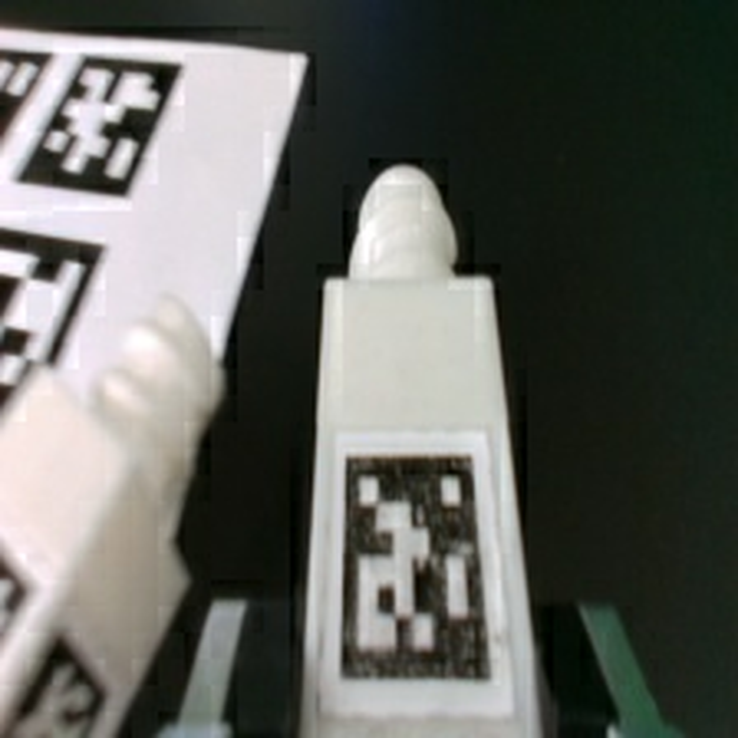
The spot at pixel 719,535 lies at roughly 124 mm from the camera.
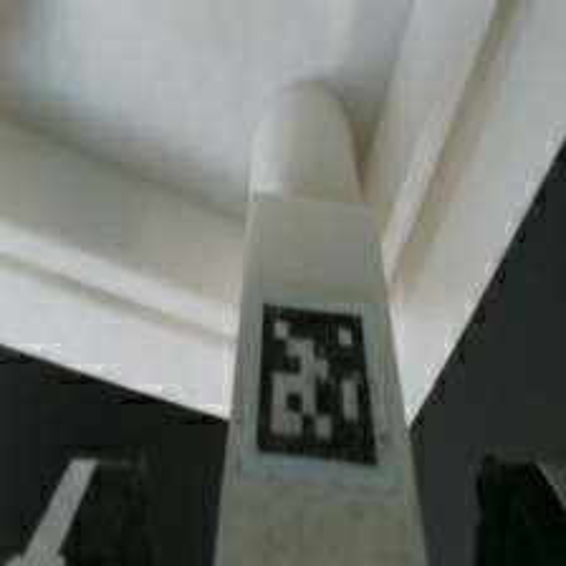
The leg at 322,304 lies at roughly 81 mm from the camera.
